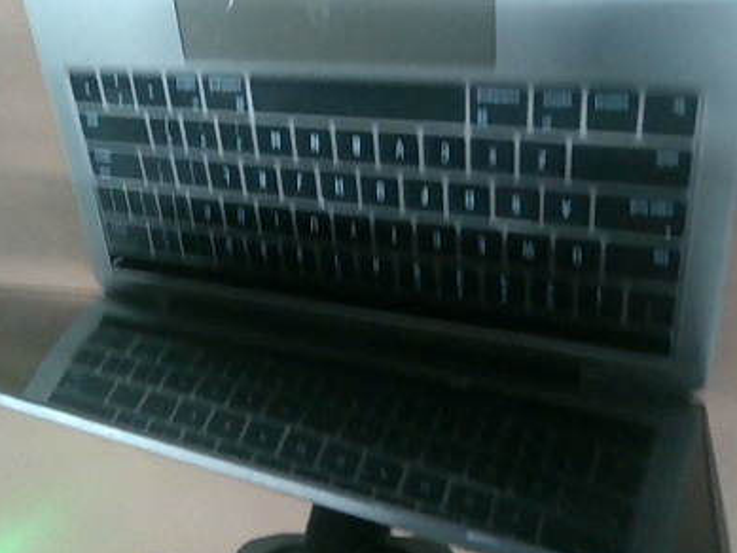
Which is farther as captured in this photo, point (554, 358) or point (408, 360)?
point (408, 360)

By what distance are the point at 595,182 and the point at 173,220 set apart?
199 mm

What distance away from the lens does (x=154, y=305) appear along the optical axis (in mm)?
385

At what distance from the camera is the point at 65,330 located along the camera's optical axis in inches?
14.16

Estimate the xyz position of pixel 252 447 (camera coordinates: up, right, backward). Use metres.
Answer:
(-0.060, -0.040, -0.262)

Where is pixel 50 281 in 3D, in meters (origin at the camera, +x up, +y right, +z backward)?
(-0.002, -0.178, -0.422)

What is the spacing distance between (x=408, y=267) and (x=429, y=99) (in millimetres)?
73

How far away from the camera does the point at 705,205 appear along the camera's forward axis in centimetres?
24.4

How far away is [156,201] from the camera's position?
1.155ft

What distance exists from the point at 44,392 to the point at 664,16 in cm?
26.0

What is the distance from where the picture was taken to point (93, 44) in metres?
0.327

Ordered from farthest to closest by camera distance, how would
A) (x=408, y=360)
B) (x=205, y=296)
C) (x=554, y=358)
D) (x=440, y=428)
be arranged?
1. (x=205, y=296)
2. (x=408, y=360)
3. (x=554, y=358)
4. (x=440, y=428)

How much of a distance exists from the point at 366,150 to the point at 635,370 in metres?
0.136

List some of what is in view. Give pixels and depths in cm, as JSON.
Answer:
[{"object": "lid", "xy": [370, 449], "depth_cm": 26.0}]

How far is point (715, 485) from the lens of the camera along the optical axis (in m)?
0.229

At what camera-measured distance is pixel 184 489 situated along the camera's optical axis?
46.3cm

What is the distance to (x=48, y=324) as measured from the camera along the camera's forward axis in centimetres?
36.6

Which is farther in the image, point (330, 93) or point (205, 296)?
point (205, 296)
